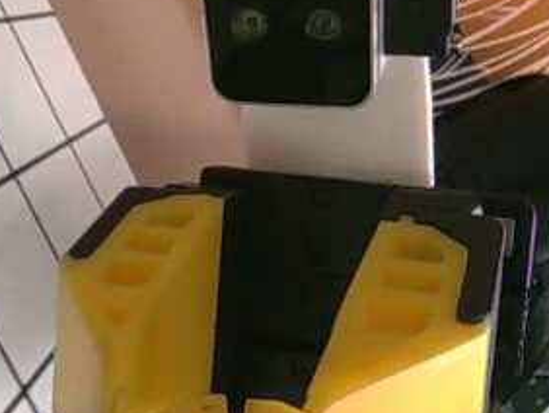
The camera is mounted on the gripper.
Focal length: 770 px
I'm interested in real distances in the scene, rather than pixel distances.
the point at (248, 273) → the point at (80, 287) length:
6.2 cm.
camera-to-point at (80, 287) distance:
14.4 cm.
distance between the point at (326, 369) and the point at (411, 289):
3.2 cm.
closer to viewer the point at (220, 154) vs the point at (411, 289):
The point at (411, 289).
